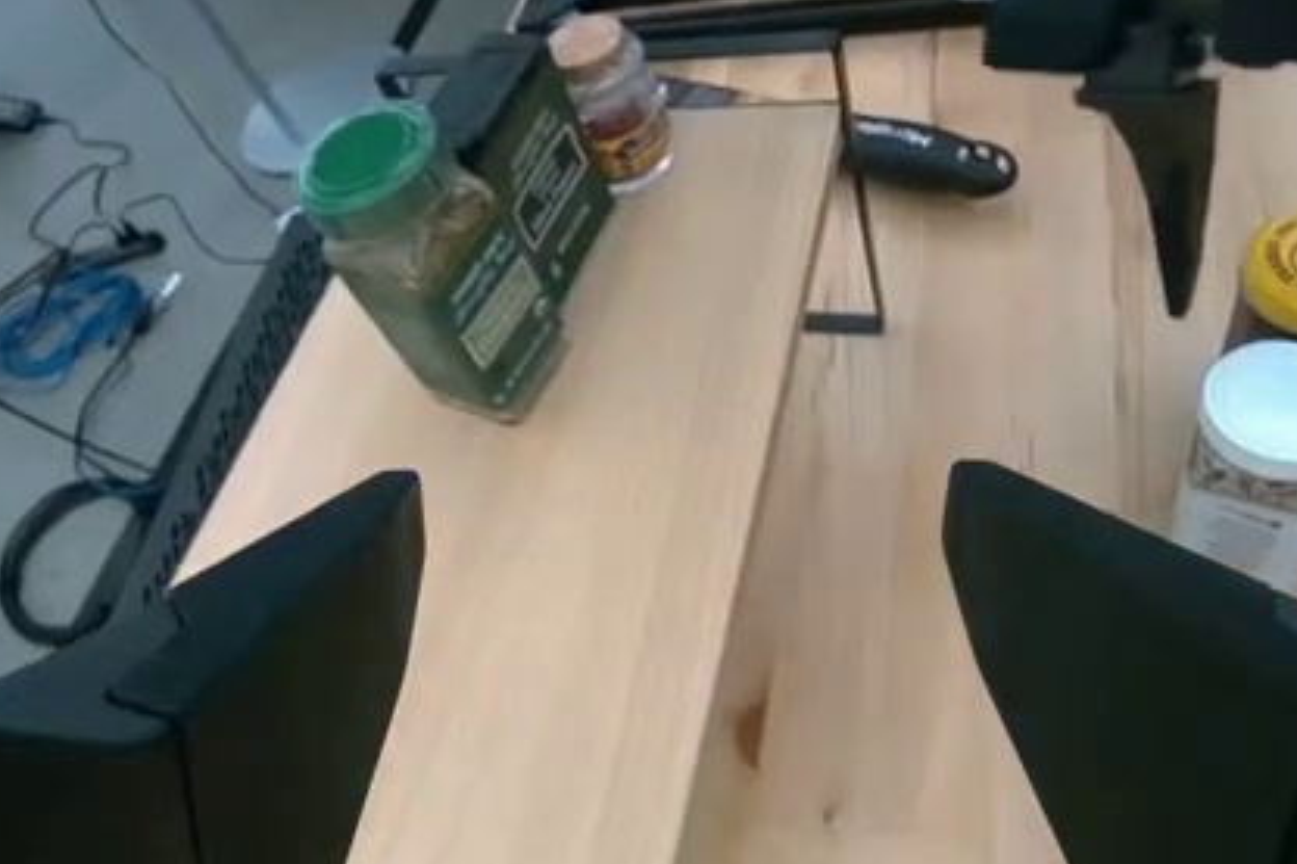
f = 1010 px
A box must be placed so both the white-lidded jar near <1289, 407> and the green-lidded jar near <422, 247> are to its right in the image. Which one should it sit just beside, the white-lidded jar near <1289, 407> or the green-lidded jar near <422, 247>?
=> The green-lidded jar.
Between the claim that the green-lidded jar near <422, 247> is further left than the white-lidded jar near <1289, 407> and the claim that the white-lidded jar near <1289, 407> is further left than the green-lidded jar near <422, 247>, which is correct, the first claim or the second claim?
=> The first claim.
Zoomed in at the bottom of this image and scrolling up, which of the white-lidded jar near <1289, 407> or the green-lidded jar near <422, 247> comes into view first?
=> The white-lidded jar.
